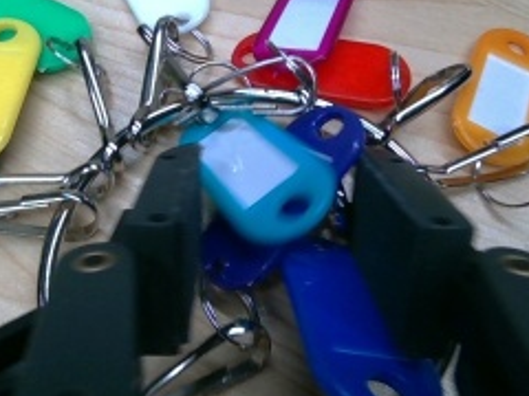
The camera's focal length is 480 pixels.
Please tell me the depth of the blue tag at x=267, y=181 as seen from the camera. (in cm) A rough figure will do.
The camera is 9 centimeters from the blue tag at x=267, y=181.
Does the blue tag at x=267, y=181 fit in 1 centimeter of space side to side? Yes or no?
No.
